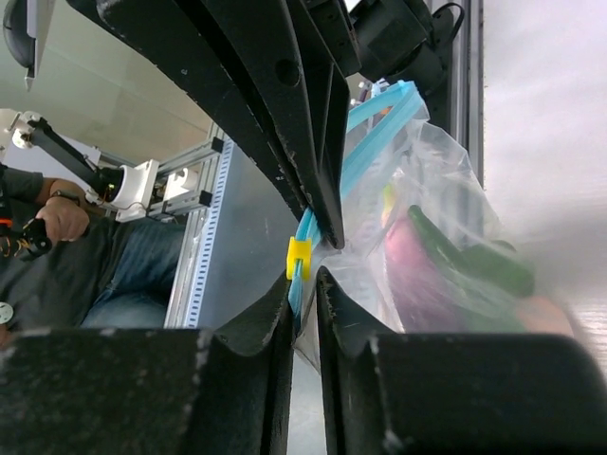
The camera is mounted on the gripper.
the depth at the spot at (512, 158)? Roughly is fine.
15 in

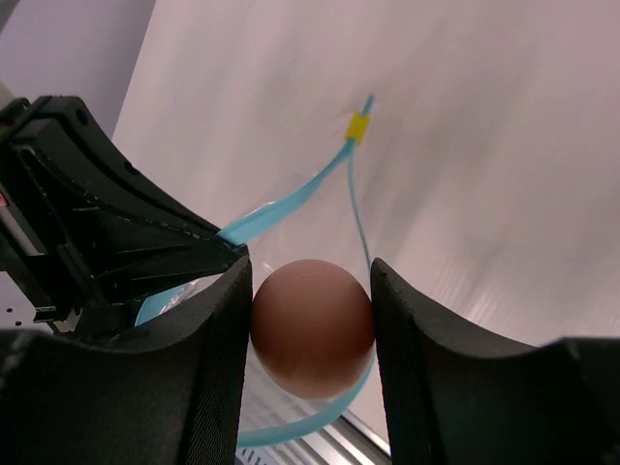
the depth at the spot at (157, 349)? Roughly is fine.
3 in

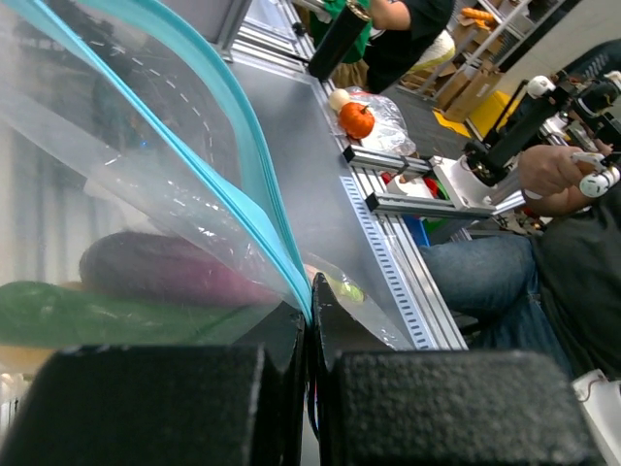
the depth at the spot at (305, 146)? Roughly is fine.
28 in

